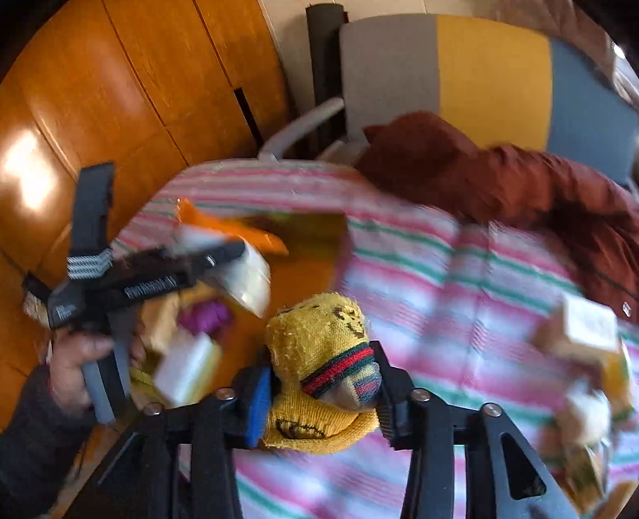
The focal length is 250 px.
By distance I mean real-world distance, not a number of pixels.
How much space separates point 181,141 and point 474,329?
1.13m

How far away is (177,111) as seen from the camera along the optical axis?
2.505ft

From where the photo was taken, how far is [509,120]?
1.809 ft

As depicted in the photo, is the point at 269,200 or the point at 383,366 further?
the point at 269,200

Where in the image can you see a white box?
(590,325)

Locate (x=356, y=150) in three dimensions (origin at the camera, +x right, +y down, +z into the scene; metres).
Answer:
(0.154, -0.469, 0.983)

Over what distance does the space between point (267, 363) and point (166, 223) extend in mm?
605

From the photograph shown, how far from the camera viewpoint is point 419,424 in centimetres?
5.9

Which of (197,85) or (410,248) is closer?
(410,248)

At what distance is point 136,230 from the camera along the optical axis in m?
0.60

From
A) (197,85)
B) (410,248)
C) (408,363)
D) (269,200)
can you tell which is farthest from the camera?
(197,85)

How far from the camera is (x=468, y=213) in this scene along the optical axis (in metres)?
0.31

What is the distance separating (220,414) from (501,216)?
374 millimetres

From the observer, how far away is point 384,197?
0.40 metres

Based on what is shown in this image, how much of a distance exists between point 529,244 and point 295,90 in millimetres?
1427

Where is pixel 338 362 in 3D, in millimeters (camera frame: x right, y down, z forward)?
(7, 37, 83)

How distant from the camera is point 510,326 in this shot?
21.6 centimetres

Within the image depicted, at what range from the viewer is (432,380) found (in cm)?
20.8
